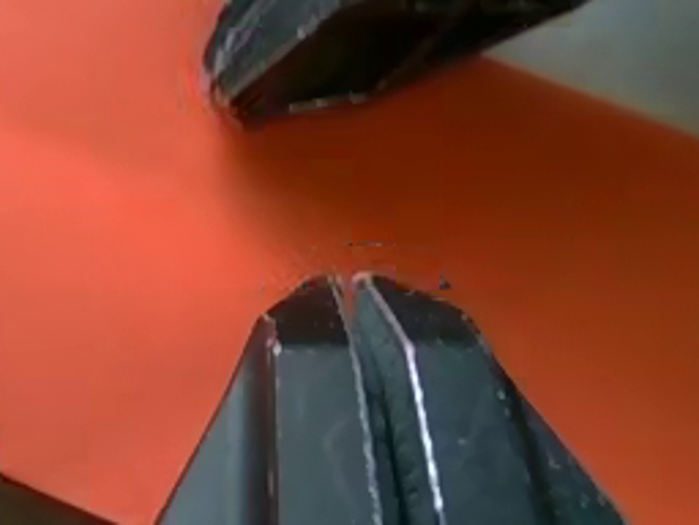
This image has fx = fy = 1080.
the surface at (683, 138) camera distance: 13.3 cm
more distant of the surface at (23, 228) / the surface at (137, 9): the surface at (137, 9)
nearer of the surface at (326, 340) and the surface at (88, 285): the surface at (326, 340)
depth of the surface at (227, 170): 11.7 cm
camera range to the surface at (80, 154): 11.7 cm
